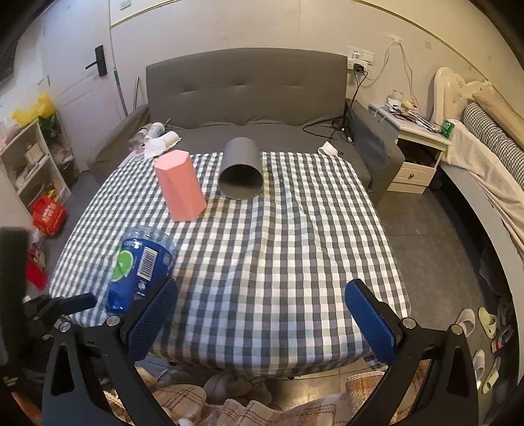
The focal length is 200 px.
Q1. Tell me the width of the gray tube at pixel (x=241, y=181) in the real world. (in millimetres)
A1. 61 millimetres

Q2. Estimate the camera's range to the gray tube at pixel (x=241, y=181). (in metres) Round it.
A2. 0.35 metres

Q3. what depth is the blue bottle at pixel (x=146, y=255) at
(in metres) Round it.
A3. 0.18 metres

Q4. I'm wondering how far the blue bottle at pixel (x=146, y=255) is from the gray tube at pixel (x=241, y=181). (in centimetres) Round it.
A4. 21 centimetres

